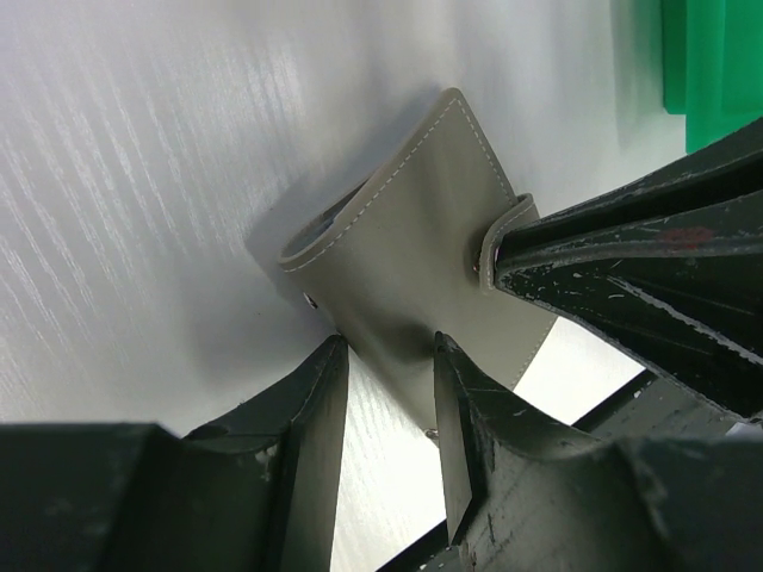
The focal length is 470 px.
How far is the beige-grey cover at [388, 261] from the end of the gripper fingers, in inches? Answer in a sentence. I estimate 1.1 in.
